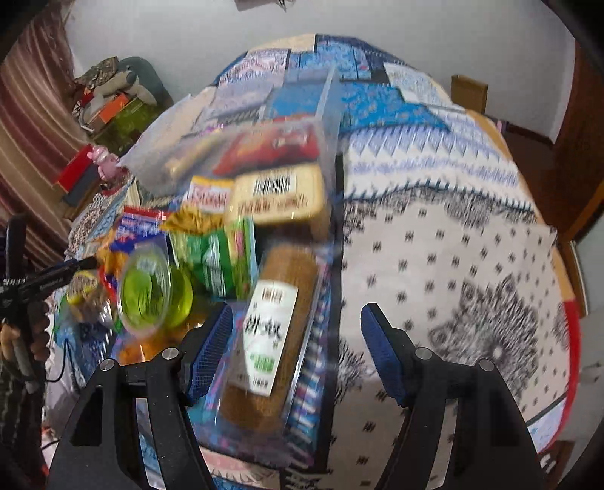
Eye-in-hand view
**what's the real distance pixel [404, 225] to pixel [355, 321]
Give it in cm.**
Approximately 7.6cm

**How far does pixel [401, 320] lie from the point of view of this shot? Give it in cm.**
Approximately 12.3cm

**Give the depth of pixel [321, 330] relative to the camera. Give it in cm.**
Approximately 13.6cm

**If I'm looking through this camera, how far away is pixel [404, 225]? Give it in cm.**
Approximately 15.3cm

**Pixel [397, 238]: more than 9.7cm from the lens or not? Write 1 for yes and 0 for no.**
1

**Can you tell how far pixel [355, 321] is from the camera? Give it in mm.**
Approximately 133mm

